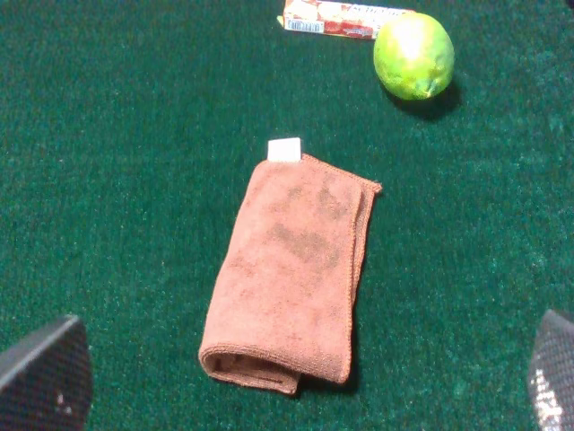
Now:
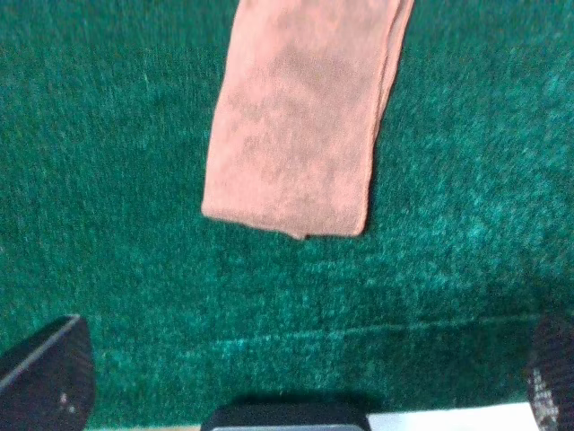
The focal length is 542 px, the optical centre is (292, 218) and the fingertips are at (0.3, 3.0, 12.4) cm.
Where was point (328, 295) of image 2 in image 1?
out of view
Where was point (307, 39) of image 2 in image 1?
[291, 219]
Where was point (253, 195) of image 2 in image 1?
[246, 330]
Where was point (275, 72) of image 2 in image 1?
[267, 241]
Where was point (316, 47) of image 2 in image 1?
[298, 226]
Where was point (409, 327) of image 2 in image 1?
out of view
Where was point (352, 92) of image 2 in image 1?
[329, 260]
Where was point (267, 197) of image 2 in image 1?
[259, 331]
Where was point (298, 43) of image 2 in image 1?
[284, 222]
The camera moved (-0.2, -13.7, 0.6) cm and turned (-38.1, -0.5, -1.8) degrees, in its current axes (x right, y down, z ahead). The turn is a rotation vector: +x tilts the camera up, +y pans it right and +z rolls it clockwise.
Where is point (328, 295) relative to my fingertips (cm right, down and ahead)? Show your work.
In image 1: out of view, so can't triangulate
Depth ≈ 34.3 cm
Right of the camera = (x − centre x) × depth ÷ focal length = (328 − 292) × 34.3 ÷ 542 = 2.3 cm
Down from the camera = (y − centre y) × depth ÷ focal length = (295 − 218) × 34.3 ÷ 542 = 4.9 cm
From the fingertips = (right, down, depth) − fingertips = (2.3, 4.9, 34.3) − (0.3, 3.0, 12.4) = (2.0, 1.9, 21.9) cm
Would the fingertips close on that exact spot? no
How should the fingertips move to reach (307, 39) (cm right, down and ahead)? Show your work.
In image 1: (291, 219)
Lens distortion: small
Corrected for the turn = (291, 219) rotated by (38.1, 0.5, 1.8) degrees = (303, -205)
Parallax in y = -205 − 39 = -244 px
Pixels from centre = -205 − 218 = -423 px
Depth = (focal length × move down − pixels from centre × move ahead) ÷ parallax = (542 × (-13.7) − (-423) × 0.6) ÷ (-244) = (-7425.4 − (-253.8)) ÷ (-244) = -7171.6 ÷ (-244) = 29.4 cm
Right of the camera = (x − centre x) × depth ÷ focal length = (307 − 292) × 29.4 ÷ 542 = 0.8 cm
Down from the camera = (y − centre y) × depth ÷ focal length = (39 − 218) × 29.4 ÷ 542 = -9.7 cm
From the fingertips = (right, down, depth) − fingertips = (0.8, -9.7, 29.4) − (0.3, 3.0, 12.4) = (0.5, -12.7, 17.0) cm
Would the fingertips close on that exact spot? no
